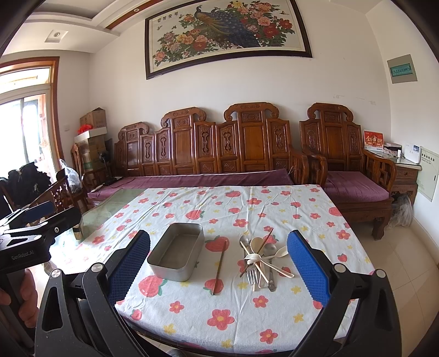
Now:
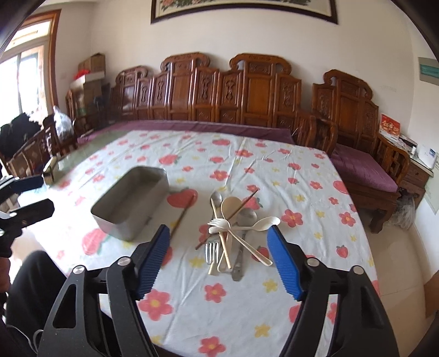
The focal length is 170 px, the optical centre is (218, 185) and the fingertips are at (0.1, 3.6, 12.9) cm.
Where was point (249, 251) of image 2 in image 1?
[277, 271]
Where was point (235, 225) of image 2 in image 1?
[262, 256]
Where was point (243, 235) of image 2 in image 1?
[270, 262]
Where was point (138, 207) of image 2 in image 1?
[190, 255]
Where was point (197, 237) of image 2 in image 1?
[238, 269]
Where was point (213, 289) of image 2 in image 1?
[258, 300]
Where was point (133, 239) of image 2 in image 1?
[188, 279]
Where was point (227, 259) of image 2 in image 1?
[265, 278]
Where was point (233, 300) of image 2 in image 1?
[274, 303]
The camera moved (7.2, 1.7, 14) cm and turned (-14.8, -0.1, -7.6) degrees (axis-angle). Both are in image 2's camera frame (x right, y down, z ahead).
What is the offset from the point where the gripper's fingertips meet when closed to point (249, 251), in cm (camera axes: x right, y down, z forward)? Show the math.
Match in image 1: (277, 271)
Lens distortion: too large to triangulate
Depth ~ 29.6 cm
Right of the camera ~ 5.8 cm
Down from the camera ~ 12.4 cm
Offset = (right, down, depth) - fingertips = (5.8, 12.4, 29.6) - (0.1, 3.6, 12.9) = (5.7, 8.8, 16.7) cm
Between the fingers? no
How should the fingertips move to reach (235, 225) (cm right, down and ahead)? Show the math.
Match in image 1: (262, 256)
Lens distortion: too large to triangulate
Depth ~ 34.7 cm
Right of the camera ~ 3.5 cm
Down from the camera ~ 8.4 cm
Offset = (right, down, depth) - fingertips = (3.5, 8.4, 34.7) - (0.1, 3.6, 12.9) = (3.4, 4.8, 21.8) cm
Between the fingers? no
